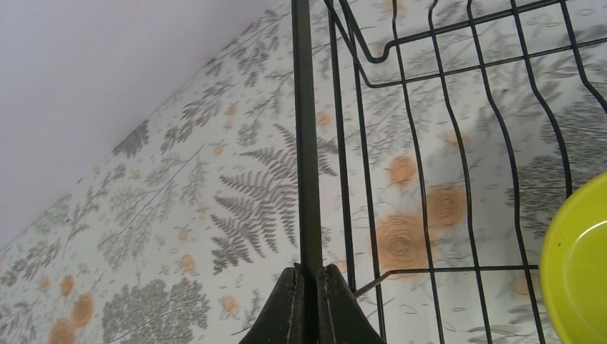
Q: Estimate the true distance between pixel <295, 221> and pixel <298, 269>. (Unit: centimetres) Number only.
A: 17.2
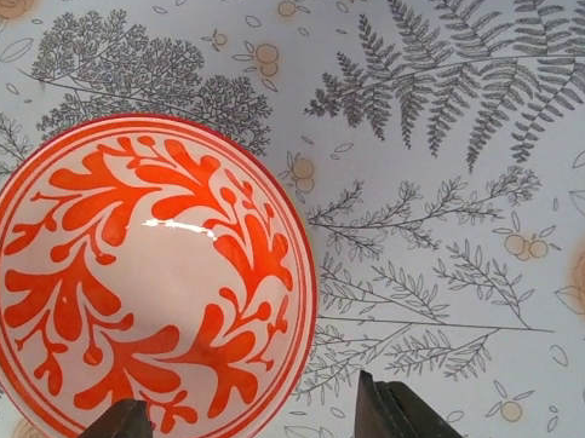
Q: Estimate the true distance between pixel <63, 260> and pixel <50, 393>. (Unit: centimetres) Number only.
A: 4.8
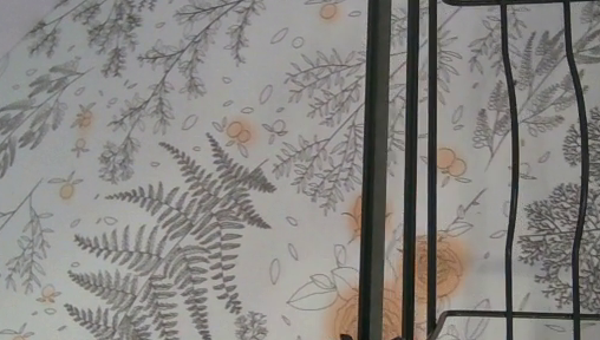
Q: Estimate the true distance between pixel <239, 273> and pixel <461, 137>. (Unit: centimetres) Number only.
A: 12.9
